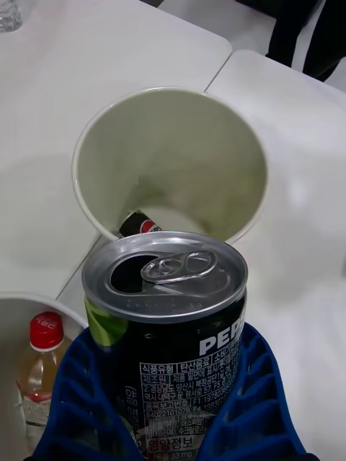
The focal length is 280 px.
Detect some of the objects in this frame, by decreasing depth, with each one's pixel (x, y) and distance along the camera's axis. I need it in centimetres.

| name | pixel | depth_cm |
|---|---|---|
| white trash bin | [186, 159] | 42.3 |
| plastic bottle | [40, 363] | 28.5 |

